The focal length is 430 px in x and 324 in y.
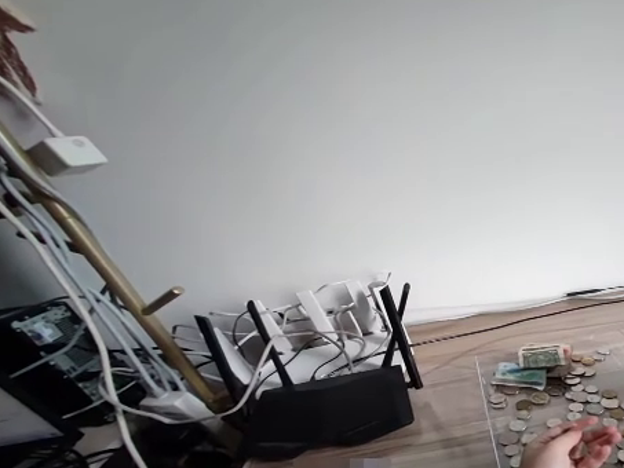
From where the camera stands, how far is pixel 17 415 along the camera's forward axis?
730mm

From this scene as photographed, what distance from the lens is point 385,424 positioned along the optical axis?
0.541 meters

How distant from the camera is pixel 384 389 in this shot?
0.609 metres

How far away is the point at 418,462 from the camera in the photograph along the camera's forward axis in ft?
1.542
